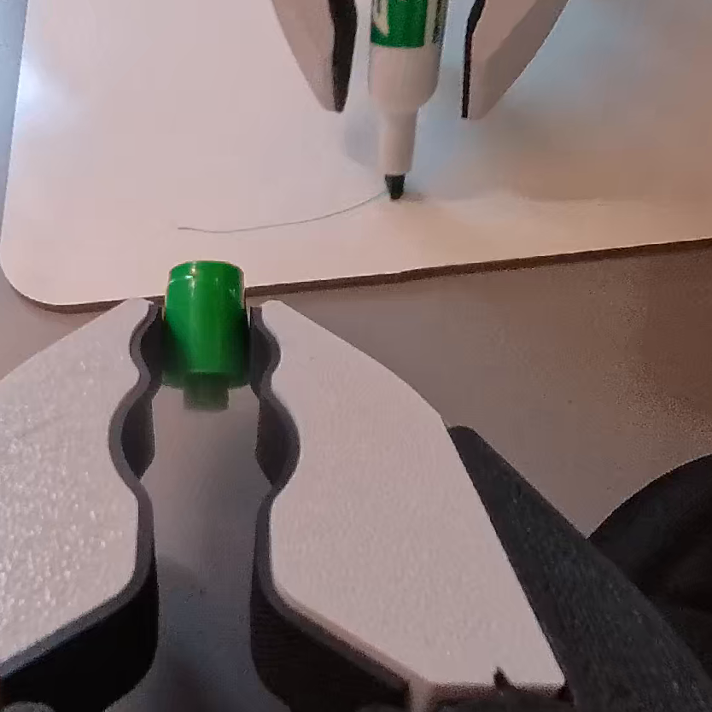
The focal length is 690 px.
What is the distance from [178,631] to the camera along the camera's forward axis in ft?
0.46

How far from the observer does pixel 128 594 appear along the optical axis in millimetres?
68

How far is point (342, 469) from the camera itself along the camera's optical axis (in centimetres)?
8.9

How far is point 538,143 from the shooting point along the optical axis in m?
0.21

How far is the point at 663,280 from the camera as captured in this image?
0.19 m

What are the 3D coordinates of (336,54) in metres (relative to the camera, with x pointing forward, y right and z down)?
(0.170, -0.006, -0.073)

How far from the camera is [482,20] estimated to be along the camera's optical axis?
16.1 cm

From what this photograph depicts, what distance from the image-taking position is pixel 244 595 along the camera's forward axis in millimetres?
145

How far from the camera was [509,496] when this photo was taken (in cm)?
9.0

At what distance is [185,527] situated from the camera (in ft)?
0.49

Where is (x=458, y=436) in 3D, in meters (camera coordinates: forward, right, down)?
(0.099, 0.013, 0.011)
